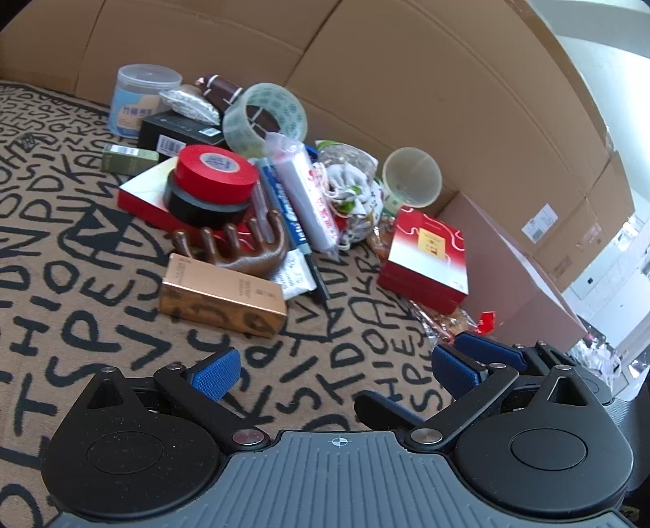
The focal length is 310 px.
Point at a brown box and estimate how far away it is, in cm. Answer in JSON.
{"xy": [202, 292], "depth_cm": 16.7}
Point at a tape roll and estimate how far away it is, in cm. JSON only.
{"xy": [213, 175], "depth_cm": 21.5}
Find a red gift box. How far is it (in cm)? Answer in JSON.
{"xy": [425, 270], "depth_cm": 33.2}
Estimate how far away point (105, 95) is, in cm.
29.6
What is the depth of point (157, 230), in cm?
21.7
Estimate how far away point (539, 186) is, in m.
0.518
